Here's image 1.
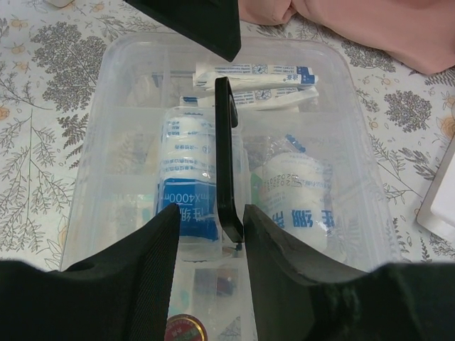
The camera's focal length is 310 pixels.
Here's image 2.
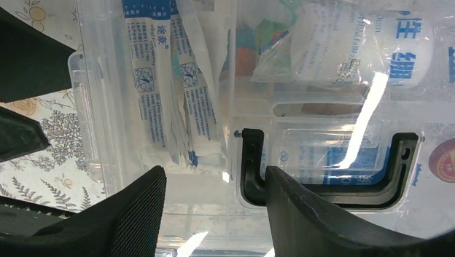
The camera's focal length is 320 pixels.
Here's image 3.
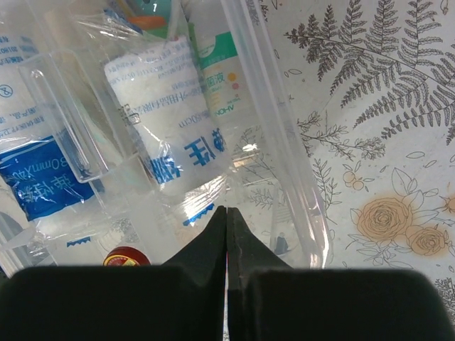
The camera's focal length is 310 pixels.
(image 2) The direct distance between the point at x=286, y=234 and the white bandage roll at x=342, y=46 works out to 0.079 m.
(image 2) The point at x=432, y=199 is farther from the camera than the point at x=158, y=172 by 0.187 m.
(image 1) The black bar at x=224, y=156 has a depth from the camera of 0.134 m.
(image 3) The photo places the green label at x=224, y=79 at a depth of 0.181 m.
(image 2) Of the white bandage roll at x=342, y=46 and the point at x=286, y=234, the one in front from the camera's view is the point at x=286, y=234.
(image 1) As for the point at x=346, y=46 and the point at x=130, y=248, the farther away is the point at x=346, y=46.
